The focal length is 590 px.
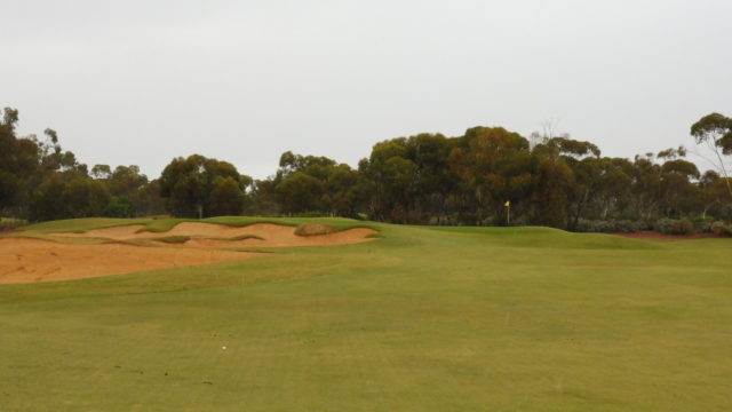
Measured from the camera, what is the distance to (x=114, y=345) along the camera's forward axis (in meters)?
11.0

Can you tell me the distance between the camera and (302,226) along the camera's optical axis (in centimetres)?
4644

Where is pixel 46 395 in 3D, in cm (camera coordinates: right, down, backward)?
(-391, 232, -727)

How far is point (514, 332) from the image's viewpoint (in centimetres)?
1238

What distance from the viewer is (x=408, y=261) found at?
28438mm

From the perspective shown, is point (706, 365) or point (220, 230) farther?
point (220, 230)

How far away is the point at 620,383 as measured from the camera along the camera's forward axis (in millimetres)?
8117

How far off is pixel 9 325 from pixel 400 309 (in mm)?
9142

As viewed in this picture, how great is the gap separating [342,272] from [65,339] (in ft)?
42.9

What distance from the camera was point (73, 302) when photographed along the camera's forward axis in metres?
17.3

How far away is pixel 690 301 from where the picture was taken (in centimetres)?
1639

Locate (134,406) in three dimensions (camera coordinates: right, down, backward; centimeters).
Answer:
(-267, 231, -684)

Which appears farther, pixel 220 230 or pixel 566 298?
pixel 220 230

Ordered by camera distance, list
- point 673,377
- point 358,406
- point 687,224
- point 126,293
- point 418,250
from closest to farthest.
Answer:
1. point 358,406
2. point 673,377
3. point 126,293
4. point 418,250
5. point 687,224

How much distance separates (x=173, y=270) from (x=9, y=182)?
57.6 metres

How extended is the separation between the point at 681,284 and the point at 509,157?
5272cm

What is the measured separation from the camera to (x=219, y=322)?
45.8ft

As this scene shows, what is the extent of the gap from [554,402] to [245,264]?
20035 millimetres

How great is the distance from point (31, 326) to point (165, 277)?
8547 mm

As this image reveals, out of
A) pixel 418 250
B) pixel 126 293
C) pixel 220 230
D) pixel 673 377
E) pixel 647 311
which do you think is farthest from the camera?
pixel 220 230

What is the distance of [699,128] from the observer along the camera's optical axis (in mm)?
64375

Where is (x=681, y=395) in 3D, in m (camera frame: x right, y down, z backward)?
(4.01, 2.41, -7.55)

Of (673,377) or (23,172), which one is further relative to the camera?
(23,172)
